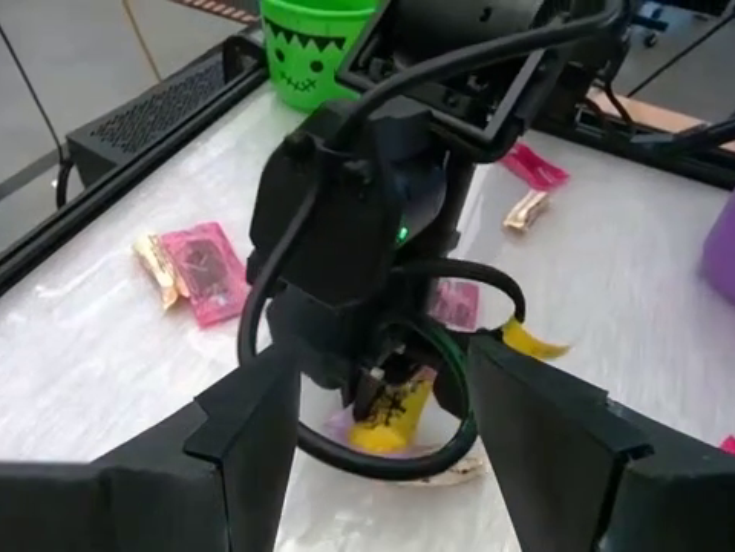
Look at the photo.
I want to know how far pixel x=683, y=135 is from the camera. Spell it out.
sixty-one centimetres
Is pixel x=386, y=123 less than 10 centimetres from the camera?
no
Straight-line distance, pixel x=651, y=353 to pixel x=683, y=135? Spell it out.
thirty-two centimetres
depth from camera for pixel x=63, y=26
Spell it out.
two hundred fifty-eight centimetres
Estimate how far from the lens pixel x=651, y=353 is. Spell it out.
forty-four centimetres
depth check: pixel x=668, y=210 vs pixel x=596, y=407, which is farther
pixel x=668, y=210
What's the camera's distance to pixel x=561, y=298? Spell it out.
forty-seven centimetres
